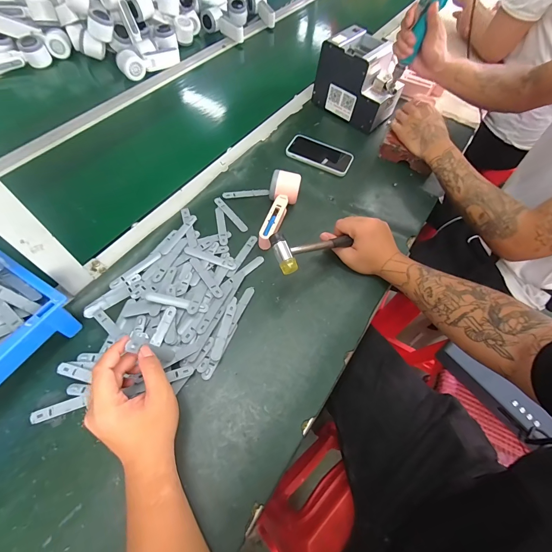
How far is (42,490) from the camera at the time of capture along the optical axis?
14.46 inches

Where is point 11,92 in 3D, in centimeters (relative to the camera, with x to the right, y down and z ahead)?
(-72.3, -50.1, 83.2)

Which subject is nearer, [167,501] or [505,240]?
[167,501]

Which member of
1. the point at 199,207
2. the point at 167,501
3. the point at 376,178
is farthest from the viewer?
the point at 376,178

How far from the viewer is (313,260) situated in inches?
21.61

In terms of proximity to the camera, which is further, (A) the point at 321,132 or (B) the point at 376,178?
(A) the point at 321,132

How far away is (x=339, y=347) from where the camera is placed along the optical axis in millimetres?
474

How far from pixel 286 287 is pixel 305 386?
165 mm

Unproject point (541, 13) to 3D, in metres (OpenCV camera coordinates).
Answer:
(0.711, -0.706, 0.816)

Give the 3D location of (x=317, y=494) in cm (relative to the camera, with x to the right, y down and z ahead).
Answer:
(8.6, 45.2, 62.9)

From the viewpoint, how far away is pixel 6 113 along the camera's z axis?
2.754 ft

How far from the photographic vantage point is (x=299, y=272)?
53.9cm

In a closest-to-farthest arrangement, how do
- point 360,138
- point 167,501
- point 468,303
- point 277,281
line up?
point 167,501
point 468,303
point 277,281
point 360,138

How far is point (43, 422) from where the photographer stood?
15.78 inches

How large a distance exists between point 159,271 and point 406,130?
59.3 cm

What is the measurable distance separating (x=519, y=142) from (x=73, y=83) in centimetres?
141.3

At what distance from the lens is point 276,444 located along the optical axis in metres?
0.405

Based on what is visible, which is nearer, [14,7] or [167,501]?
[167,501]

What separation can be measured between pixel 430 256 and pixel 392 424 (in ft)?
1.675

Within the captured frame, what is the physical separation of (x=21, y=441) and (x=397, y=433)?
53.2 centimetres

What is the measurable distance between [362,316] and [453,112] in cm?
70.2

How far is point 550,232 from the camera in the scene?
486 millimetres

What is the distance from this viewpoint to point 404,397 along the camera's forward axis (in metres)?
0.526
